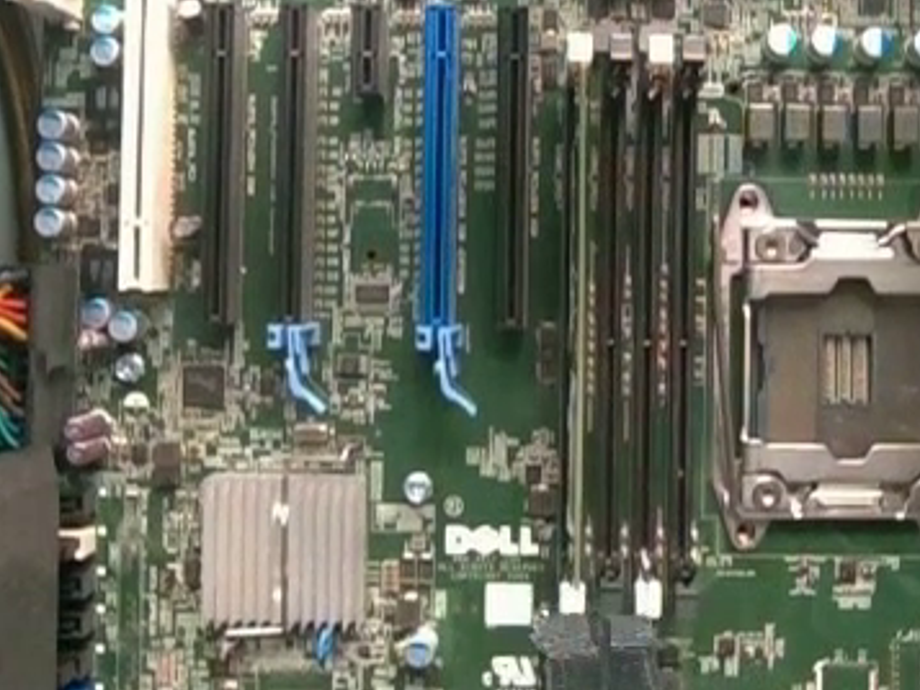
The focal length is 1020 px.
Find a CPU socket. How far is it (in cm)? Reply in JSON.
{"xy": [843, 323], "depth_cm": 28.9}
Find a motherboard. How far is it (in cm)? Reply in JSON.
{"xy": [637, 238], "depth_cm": 28.9}
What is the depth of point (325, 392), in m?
0.290
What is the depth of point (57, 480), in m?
0.285
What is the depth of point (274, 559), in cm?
28.2
